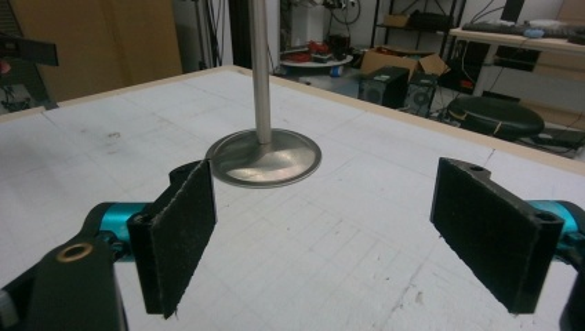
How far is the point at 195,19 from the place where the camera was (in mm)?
2116

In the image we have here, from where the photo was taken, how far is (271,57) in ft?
8.51

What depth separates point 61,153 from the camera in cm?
38.5

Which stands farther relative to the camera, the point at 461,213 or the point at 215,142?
the point at 215,142

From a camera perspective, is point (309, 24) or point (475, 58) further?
point (309, 24)

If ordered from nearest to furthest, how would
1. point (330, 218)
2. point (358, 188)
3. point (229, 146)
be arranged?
1. point (330, 218)
2. point (358, 188)
3. point (229, 146)

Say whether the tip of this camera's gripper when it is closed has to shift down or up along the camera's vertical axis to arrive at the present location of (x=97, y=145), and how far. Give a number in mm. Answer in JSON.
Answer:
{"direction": "up", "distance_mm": 33}

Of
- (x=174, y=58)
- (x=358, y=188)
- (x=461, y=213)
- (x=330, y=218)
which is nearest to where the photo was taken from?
(x=461, y=213)

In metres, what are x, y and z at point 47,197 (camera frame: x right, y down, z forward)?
(-0.255, 0.035, 0.310)

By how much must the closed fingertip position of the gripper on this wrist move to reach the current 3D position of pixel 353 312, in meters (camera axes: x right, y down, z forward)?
(0.034, 0.097, 0.097)

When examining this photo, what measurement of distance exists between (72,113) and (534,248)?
61.3 cm

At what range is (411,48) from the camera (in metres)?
3.30

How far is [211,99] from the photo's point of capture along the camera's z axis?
56.0cm

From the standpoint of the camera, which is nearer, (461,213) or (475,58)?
(461,213)

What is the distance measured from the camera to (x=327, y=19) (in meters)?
3.50

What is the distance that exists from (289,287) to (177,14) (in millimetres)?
2465

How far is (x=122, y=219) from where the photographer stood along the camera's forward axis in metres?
0.07

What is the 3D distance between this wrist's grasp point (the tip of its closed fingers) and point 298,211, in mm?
190

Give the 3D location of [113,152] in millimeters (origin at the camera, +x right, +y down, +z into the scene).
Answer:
(-234, -16, 390)

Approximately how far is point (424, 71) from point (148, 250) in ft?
9.35

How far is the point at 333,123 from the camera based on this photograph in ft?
1.58

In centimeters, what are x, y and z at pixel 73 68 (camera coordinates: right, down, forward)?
(-117.7, -51.9, 159.8)

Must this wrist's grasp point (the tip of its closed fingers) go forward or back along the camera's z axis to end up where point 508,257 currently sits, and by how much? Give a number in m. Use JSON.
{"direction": "back", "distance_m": 0.043}

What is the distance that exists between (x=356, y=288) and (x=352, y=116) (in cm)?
33.2

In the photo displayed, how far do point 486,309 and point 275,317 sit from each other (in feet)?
0.49

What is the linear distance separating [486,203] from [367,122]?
1.386 ft

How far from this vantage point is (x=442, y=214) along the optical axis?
0.321 feet
